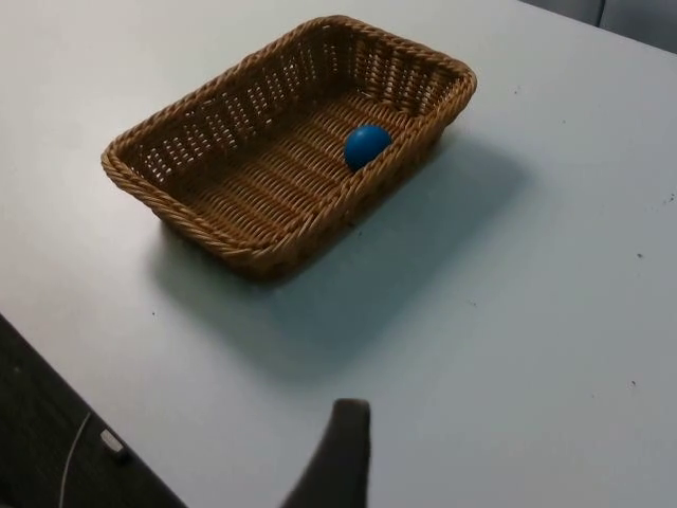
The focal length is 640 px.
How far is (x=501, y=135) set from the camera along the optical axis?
0.620 meters

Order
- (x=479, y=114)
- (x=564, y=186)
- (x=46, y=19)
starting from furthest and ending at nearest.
(x=46, y=19) → (x=479, y=114) → (x=564, y=186)

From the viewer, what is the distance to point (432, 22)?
2.525 ft

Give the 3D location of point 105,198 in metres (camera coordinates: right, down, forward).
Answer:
(-0.208, -0.067, 0.583)

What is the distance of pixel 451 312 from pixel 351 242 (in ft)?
0.344

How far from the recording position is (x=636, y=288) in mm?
490

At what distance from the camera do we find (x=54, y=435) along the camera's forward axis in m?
1.298

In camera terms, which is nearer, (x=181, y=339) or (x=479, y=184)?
(x=181, y=339)

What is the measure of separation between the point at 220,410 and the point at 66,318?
0.498 ft

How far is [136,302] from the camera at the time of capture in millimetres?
501

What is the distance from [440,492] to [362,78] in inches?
16.59

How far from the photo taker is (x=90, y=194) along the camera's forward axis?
58.7 centimetres

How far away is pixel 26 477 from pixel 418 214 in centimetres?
105.5

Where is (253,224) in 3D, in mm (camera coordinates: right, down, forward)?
(-70, -40, 538)

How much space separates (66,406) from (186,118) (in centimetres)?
97.6

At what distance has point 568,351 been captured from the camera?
1.493ft

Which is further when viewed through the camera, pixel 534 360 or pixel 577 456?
pixel 534 360

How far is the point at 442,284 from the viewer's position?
50.0 cm

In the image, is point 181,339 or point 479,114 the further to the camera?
point 479,114

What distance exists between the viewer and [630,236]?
1.725ft

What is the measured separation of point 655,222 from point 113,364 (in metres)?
0.440

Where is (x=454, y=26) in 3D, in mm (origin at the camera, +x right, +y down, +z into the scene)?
(137, -288, 760)

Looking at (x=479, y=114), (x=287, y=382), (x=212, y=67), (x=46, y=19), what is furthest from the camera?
(x=46, y=19)
